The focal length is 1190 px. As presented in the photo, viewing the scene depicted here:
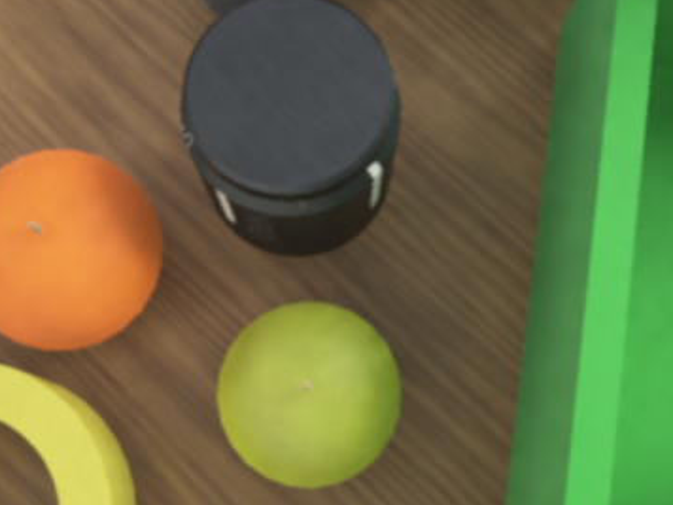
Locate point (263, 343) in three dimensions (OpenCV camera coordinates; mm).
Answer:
(-25, 31, 408)

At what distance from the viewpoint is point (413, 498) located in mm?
451

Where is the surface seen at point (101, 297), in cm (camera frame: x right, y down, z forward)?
(-8.1, 1.6, 40.9)

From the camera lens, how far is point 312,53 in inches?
14.90

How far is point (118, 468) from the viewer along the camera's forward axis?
1.418ft

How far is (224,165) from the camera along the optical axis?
372mm

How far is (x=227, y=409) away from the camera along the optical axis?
413mm

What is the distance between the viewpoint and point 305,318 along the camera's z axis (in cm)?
41.2

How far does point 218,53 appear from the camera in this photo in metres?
0.38

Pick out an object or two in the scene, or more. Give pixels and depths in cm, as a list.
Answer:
- jar (292,121): 37.4 cm

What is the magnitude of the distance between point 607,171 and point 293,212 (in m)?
0.10

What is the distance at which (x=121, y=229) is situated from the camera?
1.349 feet
